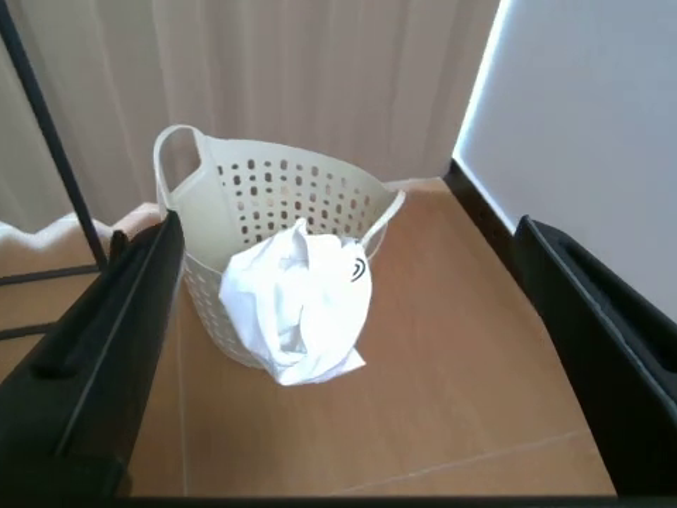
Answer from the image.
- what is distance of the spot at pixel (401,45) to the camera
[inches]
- 43.3 in
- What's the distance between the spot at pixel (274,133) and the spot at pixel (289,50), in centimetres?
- 21.3 cm
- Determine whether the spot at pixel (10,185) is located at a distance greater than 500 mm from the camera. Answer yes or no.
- yes
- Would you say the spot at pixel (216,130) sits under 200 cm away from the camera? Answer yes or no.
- yes
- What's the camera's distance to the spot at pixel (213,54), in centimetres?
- 100.1 cm
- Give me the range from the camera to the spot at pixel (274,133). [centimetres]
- 117.4 cm
